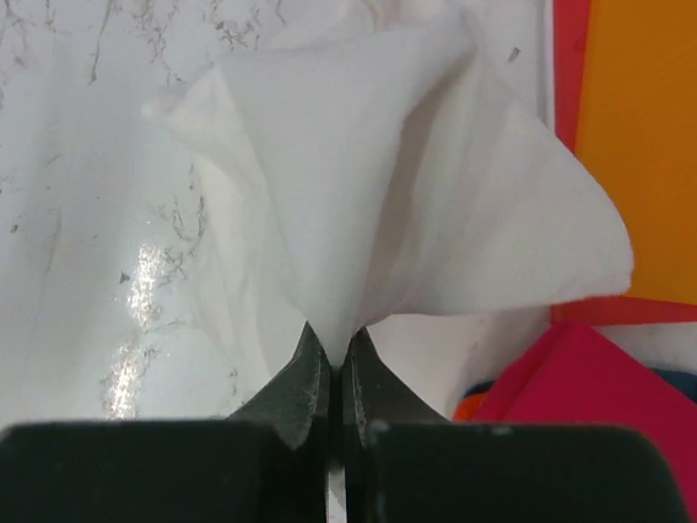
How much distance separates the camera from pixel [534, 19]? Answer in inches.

Somewhere near 13.9 in.

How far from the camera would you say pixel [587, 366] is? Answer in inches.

Roughly 11.0 in from the viewpoint.

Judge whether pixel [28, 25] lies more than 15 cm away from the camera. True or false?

true

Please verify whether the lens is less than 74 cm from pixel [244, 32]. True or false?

true

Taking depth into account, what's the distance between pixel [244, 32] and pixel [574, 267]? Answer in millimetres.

I get 281 mm.

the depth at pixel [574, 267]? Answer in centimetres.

18.3 cm.

